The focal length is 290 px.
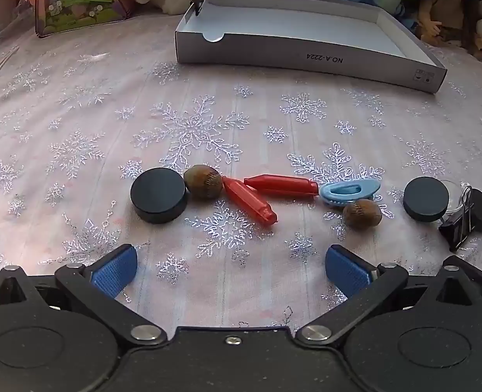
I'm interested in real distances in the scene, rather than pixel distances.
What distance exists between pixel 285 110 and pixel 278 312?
161 mm

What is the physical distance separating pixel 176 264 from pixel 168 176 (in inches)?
2.09

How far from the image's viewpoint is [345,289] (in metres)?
0.120

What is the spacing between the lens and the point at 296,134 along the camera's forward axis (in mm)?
214

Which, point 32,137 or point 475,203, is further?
point 32,137

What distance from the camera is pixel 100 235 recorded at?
0.512ft

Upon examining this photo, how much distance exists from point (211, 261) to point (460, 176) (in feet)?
0.709

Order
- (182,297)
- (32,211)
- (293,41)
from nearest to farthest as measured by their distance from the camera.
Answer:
(182,297) → (32,211) → (293,41)

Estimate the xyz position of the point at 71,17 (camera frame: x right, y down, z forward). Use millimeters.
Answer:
(-281, -292, 353)

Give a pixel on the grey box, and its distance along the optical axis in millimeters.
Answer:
[308,54], 254 millimeters

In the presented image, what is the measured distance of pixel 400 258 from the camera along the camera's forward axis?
0.501ft

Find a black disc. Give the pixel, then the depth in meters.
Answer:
[159,200], 0.160 meters

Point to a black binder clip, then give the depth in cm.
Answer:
(458, 222), 15.4 cm

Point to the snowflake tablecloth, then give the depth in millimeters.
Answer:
(39, 150), 192 millimeters

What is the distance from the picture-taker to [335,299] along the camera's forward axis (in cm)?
14.1

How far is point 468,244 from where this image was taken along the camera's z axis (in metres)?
0.159

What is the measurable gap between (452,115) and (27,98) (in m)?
0.471

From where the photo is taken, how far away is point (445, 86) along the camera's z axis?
29.0 cm

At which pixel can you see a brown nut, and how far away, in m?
(203, 182), 0.168 m

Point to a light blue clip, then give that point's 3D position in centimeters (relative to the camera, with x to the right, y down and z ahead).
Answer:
(349,191), at (6.7, -0.2, 17.1)

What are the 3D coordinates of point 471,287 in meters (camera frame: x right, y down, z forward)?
(0.075, 0.031, 0.069)

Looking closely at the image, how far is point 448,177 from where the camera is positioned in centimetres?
19.6

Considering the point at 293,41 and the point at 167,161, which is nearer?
the point at 167,161
